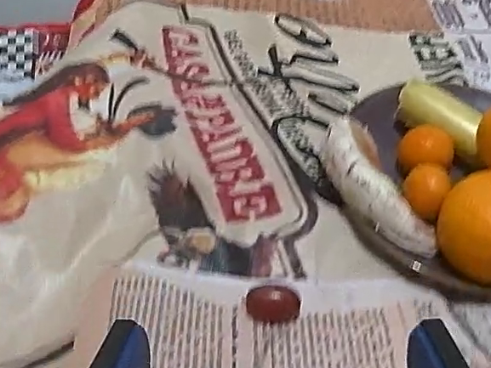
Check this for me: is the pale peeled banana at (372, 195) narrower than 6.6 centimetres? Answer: yep
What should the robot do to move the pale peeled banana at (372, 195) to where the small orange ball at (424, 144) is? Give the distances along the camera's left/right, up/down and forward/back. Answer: right 4.1 centimetres / up 3.3 centimetres / forward 3.8 centimetres
